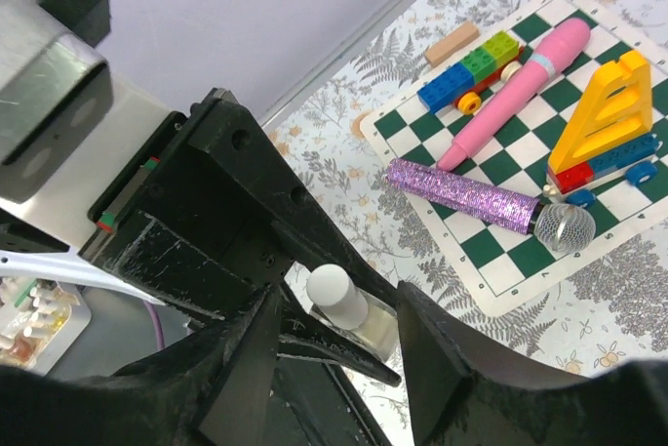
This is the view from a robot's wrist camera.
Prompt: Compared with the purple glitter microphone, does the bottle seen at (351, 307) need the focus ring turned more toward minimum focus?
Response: yes

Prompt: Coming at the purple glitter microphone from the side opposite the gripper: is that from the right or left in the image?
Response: right

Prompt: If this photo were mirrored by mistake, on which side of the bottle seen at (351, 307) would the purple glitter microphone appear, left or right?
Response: left

